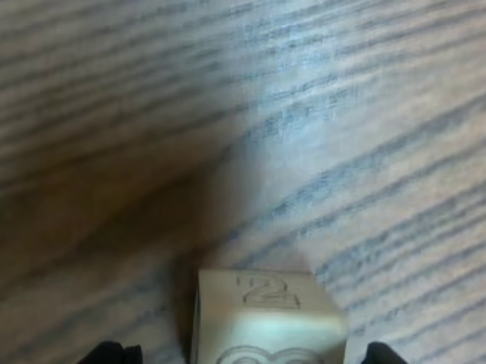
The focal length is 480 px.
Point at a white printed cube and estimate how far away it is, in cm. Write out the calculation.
Position in the image: (271, 326)
Edges: (191, 357), (341, 362)
Span in the image = √((341 - 191)² + (362 - 357)²) = 150 px
Real span ≈ 3.0 cm
Distance from the camera = focal length × real span / span in the image = 480 × 3.0 / 150 = 9.6 cm
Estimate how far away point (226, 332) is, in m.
0.096
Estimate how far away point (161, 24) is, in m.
0.116
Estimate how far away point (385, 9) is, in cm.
11.9
